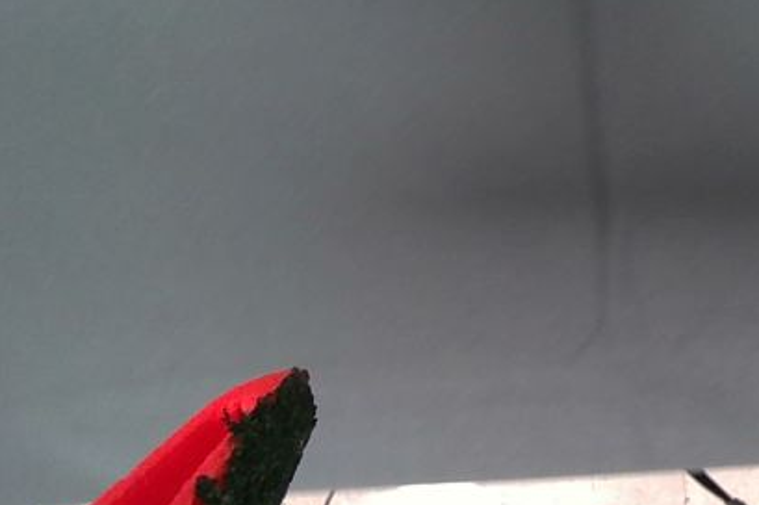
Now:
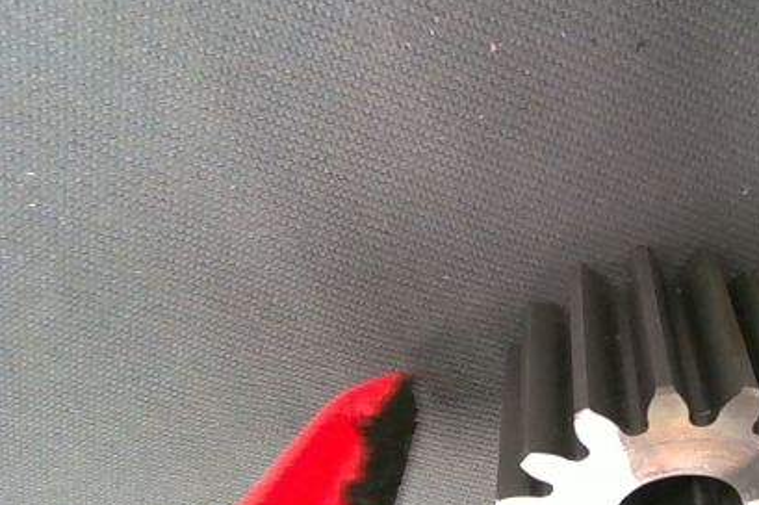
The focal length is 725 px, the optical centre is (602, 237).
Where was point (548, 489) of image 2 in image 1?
out of view
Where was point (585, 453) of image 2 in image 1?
out of view
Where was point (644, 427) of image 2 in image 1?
out of view
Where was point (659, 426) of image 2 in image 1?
out of view
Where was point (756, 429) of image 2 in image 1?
out of view
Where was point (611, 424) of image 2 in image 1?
out of view
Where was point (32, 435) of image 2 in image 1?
out of view
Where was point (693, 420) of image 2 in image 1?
out of view
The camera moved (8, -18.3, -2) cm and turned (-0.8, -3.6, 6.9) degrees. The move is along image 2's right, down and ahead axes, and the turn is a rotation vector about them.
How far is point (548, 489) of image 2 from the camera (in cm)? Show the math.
Same point in image 1: out of view, so can't triangulate
Depth ~ 7.7 cm
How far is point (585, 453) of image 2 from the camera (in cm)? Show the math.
Same point in image 1: out of view, so can't triangulate
Depth ~ 7.5 cm
